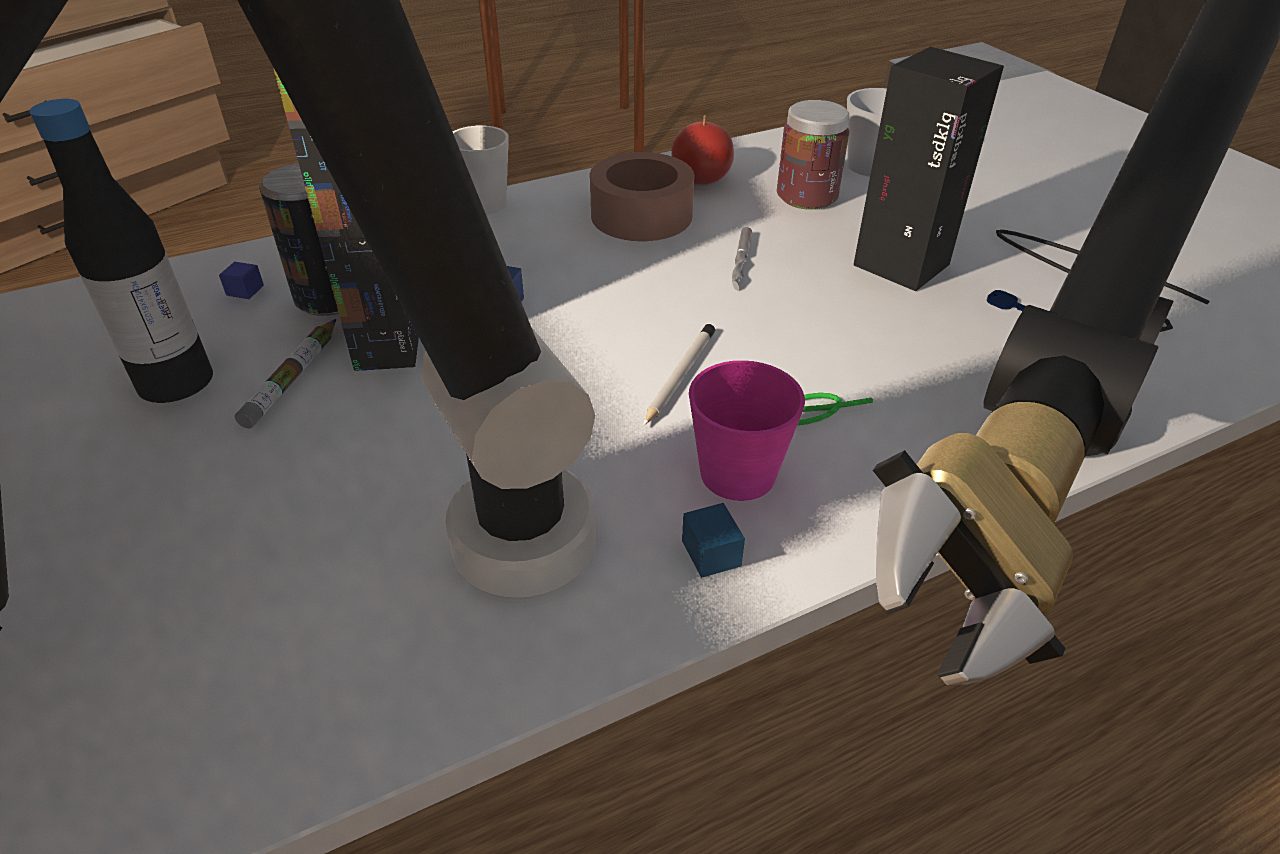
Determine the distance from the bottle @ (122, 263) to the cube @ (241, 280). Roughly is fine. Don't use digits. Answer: one hundred eighty-one millimetres
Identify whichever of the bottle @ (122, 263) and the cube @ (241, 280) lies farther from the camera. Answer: the cube
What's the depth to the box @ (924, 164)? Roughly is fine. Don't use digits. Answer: seven hundred seventy-two millimetres
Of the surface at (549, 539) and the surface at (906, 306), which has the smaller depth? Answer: the surface at (549, 539)
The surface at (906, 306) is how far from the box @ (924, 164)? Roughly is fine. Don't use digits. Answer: one hundred twenty-nine millimetres
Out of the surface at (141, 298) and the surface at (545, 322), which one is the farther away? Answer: the surface at (545, 322)
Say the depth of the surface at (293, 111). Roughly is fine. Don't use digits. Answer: five hundred ninety-eight millimetres
